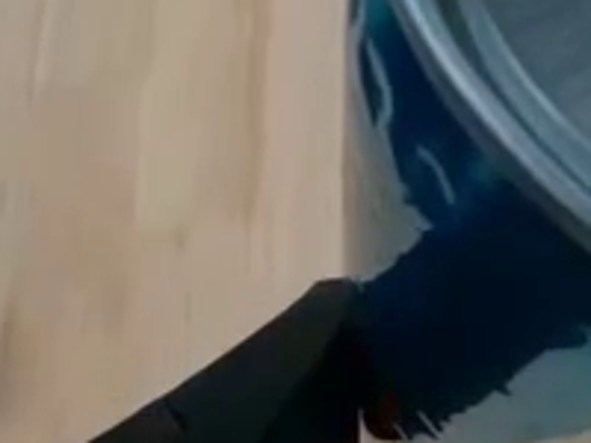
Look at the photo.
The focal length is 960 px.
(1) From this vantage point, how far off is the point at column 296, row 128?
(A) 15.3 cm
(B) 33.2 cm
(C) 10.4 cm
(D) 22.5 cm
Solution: B
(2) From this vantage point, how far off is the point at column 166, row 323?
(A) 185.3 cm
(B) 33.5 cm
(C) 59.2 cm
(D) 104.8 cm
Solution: B
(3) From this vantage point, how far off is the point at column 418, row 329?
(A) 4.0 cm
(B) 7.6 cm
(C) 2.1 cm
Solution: B
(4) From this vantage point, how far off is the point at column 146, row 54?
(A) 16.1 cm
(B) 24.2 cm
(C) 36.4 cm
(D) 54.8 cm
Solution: C
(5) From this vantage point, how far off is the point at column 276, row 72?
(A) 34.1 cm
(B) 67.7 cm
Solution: A
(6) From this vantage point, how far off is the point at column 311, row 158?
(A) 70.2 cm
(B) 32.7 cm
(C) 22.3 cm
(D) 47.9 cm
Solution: B
